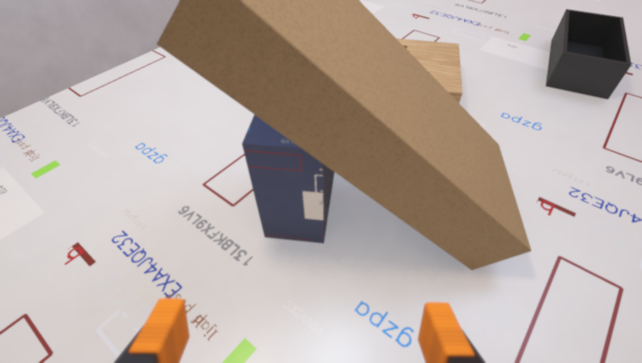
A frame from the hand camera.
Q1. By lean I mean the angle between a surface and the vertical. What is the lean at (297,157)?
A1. 0°.

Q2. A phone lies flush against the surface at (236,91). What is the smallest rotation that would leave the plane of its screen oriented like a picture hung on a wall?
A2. 0°.

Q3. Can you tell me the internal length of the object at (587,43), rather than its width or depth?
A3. 12 cm.

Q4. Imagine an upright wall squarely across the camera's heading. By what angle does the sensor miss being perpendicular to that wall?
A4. 43°.

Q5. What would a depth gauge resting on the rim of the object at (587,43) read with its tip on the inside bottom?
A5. 4 cm.

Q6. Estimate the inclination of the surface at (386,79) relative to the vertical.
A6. 48°.

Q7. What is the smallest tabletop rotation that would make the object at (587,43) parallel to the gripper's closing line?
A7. 64°.

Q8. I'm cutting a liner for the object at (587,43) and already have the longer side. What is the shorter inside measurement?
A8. 6 cm.

